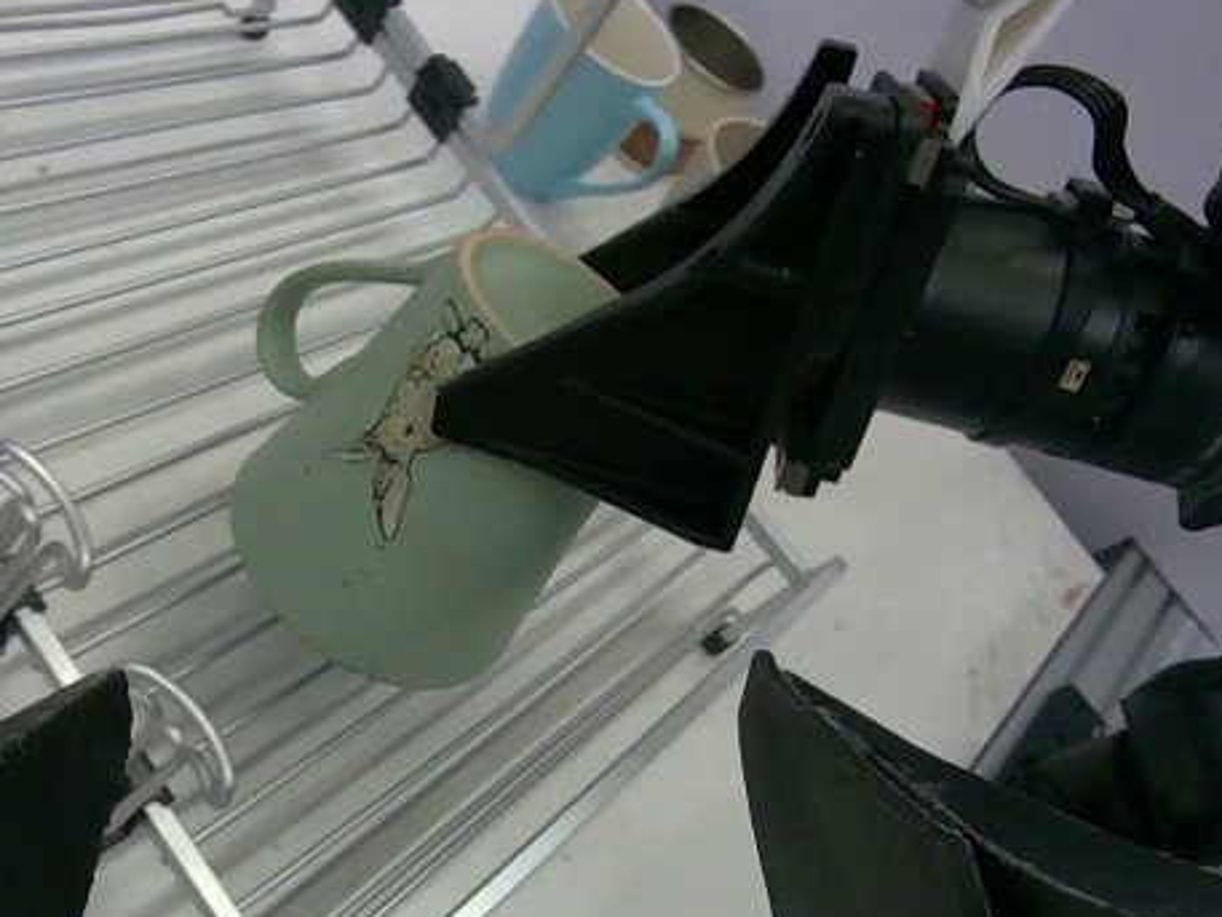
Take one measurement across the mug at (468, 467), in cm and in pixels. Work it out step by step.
True size ≈ 8.8 cm
Edge pixels: (320, 374), (576, 535)
Apparent size = √((576 − 320)² + (535 − 374)²) = 302 px
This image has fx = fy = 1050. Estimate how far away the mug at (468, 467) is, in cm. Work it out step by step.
Distance from the camera = focal length × true size ÷ apparent size = 1050 × 8.8 ÷ 302 = 30.6 cm
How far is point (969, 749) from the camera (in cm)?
59.1
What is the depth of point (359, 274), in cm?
33.0
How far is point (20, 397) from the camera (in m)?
0.405
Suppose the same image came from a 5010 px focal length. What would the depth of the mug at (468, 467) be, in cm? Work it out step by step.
Distance from the camera = focal length × true size ÷ apparent size = 5010 × 8.8 ÷ 302 = 146.0 cm
